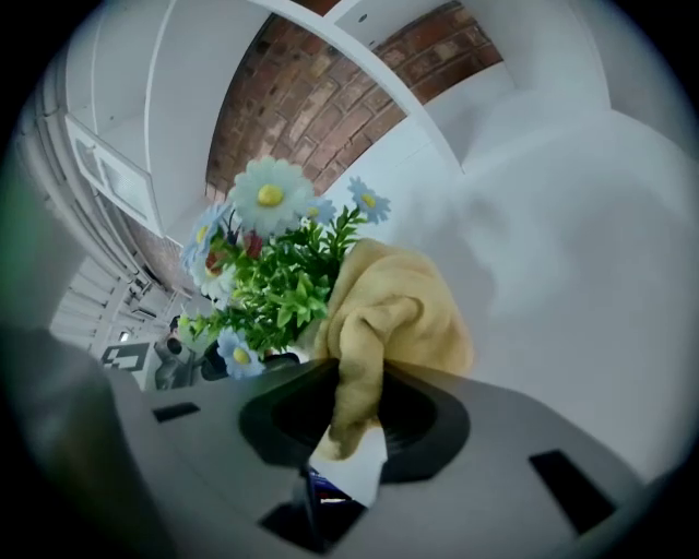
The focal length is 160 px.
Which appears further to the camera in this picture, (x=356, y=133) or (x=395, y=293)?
(x=356, y=133)

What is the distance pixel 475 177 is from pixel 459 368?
22.3 cm

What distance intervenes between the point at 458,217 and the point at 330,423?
0.750 feet

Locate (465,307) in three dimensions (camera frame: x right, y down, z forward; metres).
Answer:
(0.095, 0.024, 0.122)

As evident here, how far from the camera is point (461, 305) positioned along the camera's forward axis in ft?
0.413

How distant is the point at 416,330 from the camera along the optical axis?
0.352 ft

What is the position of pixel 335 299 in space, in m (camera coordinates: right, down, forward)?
(-0.012, 0.015, 0.116)

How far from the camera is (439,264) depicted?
6.30 inches

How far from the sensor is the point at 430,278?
111 millimetres

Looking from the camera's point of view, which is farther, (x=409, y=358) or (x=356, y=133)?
(x=356, y=133)

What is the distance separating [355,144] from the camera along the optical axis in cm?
41.5

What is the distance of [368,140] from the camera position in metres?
0.398

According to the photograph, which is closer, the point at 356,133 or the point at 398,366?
the point at 398,366

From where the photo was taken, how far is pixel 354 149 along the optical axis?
1.397 ft

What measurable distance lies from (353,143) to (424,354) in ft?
1.813

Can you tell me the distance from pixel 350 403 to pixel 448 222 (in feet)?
0.662

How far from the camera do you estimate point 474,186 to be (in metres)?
0.162

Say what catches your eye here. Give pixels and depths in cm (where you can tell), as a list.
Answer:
- bunched yellow cloth (399, 311): 10.1 cm
- leaves (279, 289)
